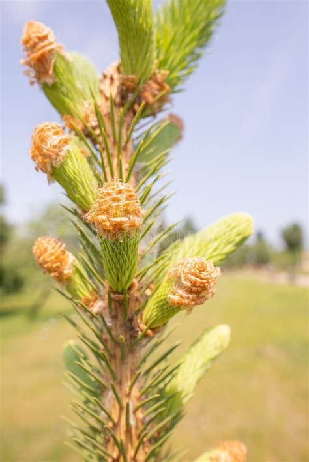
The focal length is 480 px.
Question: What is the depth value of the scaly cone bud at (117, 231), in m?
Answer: 0.110

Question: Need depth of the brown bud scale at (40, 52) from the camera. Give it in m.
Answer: 0.136

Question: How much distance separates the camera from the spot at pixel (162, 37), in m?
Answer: 0.154

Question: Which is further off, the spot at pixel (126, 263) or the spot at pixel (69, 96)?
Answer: spot at pixel (69, 96)

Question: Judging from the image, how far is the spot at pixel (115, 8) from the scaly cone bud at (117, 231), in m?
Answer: 0.066

